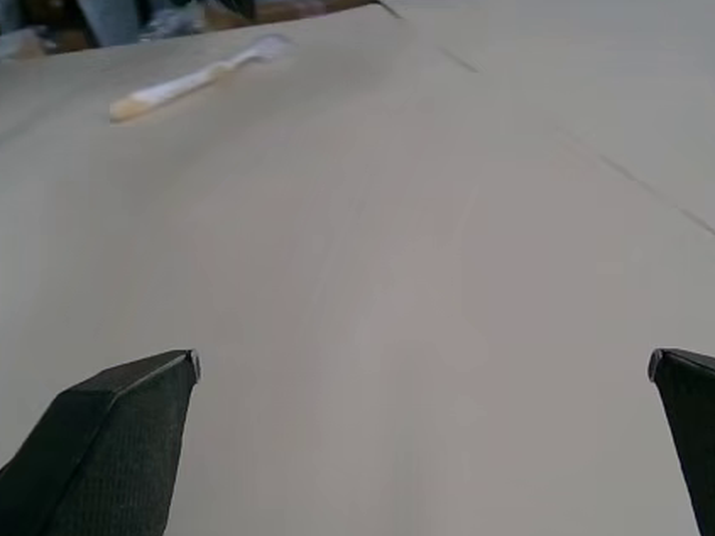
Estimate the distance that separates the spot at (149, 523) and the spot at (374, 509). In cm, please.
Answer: around 16.1 centimetres
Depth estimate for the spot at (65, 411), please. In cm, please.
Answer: around 7.3 centimetres
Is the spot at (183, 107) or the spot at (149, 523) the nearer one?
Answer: the spot at (149, 523)
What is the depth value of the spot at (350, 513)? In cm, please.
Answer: around 22.7 centimetres
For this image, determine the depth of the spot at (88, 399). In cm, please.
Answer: around 7.5 centimetres
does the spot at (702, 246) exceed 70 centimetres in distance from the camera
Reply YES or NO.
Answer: NO
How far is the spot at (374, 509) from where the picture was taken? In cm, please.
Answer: around 22.7 centimetres
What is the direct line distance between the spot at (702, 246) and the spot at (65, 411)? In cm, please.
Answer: around 35.7 centimetres
